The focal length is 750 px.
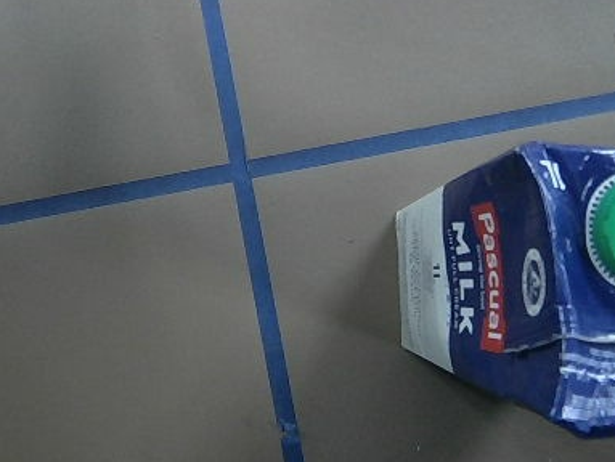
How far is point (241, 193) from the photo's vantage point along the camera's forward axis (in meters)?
0.383

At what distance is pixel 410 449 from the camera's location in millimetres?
379

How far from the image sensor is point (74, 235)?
0.377 m

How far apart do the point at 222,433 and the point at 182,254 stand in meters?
0.092

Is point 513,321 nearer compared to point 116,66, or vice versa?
point 513,321

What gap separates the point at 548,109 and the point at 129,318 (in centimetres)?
24.0

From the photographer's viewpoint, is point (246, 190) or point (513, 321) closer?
point (513, 321)

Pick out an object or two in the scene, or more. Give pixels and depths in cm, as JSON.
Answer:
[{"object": "milk carton", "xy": [495, 307], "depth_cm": 23.5}]

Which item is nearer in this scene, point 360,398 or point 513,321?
point 513,321

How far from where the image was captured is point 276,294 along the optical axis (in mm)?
380

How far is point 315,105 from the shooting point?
1.270ft

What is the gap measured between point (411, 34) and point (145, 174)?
0.513ft

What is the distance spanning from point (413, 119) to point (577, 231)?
0.199 meters

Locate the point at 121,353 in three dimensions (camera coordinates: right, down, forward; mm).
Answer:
(-94, 62, 375)

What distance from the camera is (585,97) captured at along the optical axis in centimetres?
39.4

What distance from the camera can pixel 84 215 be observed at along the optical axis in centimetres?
37.8

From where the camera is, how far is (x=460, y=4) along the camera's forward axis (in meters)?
0.394

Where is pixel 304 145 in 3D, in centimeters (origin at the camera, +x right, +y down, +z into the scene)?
(-0.2, -4.4, 38.5)
